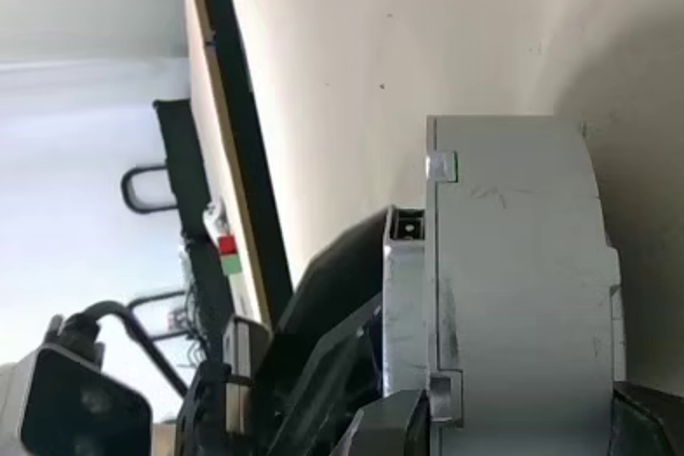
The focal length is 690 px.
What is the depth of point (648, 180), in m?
0.124
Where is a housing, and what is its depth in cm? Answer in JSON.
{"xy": [521, 301], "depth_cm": 9.3}
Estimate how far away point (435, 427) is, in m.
0.093
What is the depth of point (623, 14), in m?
0.121
